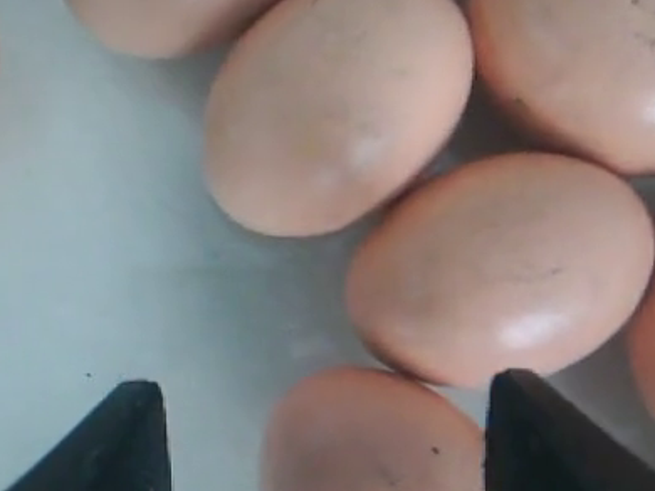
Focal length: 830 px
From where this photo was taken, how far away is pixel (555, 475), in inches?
approx. 4 in
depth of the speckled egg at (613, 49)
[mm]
approx. 144 mm
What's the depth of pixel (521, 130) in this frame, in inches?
approx. 6 in
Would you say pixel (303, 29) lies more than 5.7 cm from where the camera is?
yes
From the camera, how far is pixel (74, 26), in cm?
approx. 18 cm
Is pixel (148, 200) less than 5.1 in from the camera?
no
